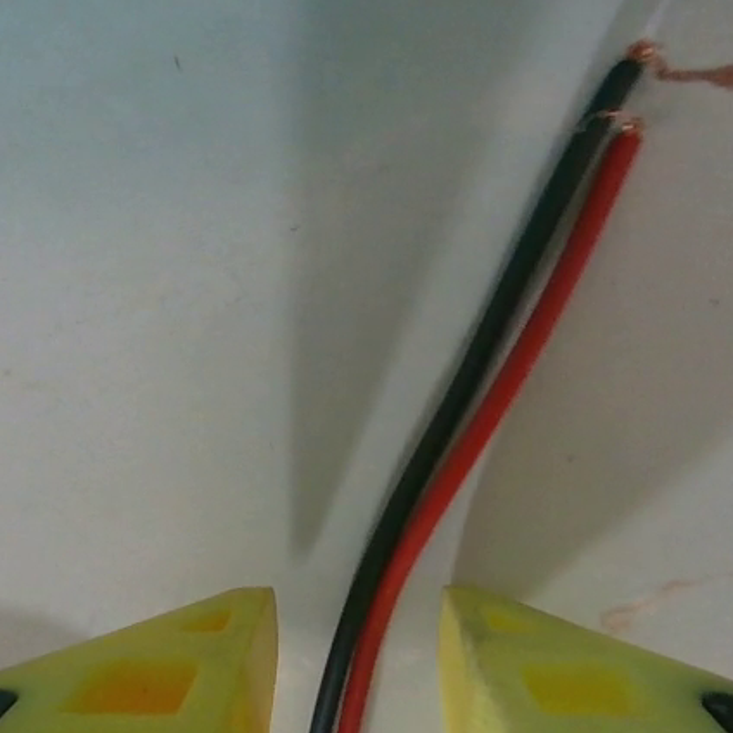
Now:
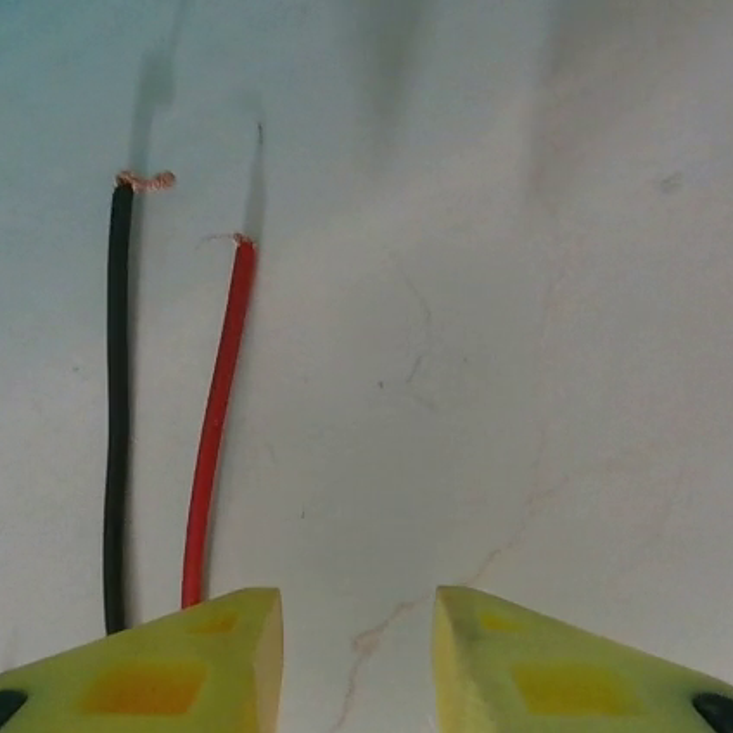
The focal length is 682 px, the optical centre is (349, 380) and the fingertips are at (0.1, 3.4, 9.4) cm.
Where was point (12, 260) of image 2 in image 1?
[224, 65]
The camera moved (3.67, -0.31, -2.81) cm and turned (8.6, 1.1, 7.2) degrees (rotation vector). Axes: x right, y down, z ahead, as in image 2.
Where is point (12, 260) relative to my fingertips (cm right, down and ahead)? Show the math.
Same point in image 1: (224, 65)
Lens distortion: small
Corrected for the turn = (224, 65) rotated by (-8.6, -1.1, -7.2) degrees = (187, 198)
Disparity in x = 187 − 12 = 175 px
Pixels from centre = 187 − 349 = -162 px
Depth = (focal length × move right − pixels from centre × move ahead) ÷ disparity = (682 × 3.67 − (-162) × (-2.81)) ÷ 175 = (2502.94 − 455.22) ÷ 175 = 2047.72 ÷ 175 = 11.7 cm
Right of the camera = (x − centre x) × depth ÷ focal length = (12 − 349) × 11.7 ÷ 682 = -5.8 cm
Down from the camera = (y − centre y) × depth ÷ focal length = (260 − 380) × 11.7 ÷ 682 = -2.1 cm
From the fingertips = (right, down, depth) − fingertips = (-5.8, -2.1, 11.7) − (0.1, 3.4, 9.4) = (-5.9, -5.5, 2.3) cm
If I closed now, would that point be between the fingertips? no
